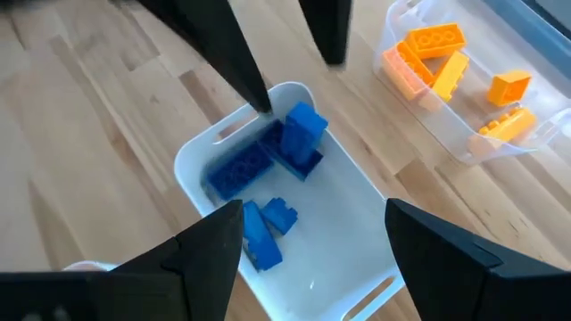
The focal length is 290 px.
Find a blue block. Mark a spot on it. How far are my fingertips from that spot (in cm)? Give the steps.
Where the fingertips would meet: at (317, 210), depth ≈ 10.9 cm
Blue block: at (251, 163), depth ≈ 29.9 cm
Forward = object depth - fingertip depth = 29.9 - 10.9 = 19.0 cm
Right of the fingertips ≈ -5.0 cm
Down from the fingertips ≈ -1.6 cm
Straight-line distance = √(forward² + right² + down²) = √(19.0² + (-5.0)² + (-1.6)²) = 19.7 cm
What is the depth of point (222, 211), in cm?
9.4
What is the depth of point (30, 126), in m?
0.323
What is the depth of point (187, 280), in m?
0.061
